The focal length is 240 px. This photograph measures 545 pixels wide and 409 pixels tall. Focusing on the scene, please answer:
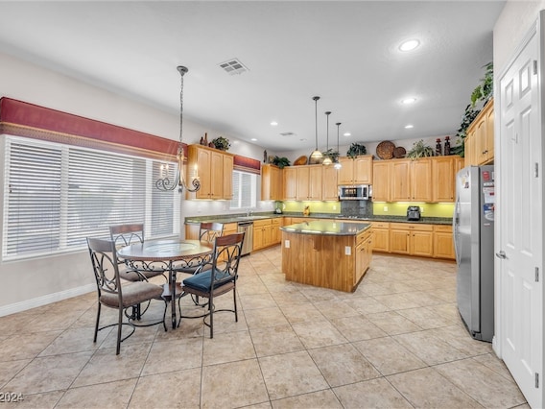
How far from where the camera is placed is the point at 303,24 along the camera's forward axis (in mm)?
2294

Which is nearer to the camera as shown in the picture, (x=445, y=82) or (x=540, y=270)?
(x=540, y=270)

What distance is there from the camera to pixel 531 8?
63.2 inches

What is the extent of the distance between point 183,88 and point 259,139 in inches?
124

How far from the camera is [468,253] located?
254 centimetres

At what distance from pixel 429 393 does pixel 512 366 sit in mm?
766

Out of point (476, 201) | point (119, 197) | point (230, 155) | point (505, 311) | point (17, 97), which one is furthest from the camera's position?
point (230, 155)

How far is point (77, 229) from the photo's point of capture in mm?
3554

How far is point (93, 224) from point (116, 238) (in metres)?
0.46

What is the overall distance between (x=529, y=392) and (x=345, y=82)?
3.55 meters

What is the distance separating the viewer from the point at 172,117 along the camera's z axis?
187 inches

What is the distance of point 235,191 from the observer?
22.4 feet

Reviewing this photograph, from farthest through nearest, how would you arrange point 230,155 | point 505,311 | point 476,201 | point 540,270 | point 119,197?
point 230,155 → point 119,197 → point 476,201 → point 505,311 → point 540,270

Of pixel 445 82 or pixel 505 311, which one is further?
pixel 445 82

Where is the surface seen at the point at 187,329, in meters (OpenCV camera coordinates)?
(-0.90, 1.33, 2.61)

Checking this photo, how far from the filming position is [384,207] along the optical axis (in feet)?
22.1

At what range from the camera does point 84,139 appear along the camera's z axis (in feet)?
11.5

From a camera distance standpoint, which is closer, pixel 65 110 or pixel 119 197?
pixel 65 110

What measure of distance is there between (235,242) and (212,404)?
1.38 meters

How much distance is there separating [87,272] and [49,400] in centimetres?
232

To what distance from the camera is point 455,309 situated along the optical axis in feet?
10.0

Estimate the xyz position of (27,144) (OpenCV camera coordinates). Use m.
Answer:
(-3.06, -0.75, 3.09)

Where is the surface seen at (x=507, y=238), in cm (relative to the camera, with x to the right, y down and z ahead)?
(193, 28, 197)
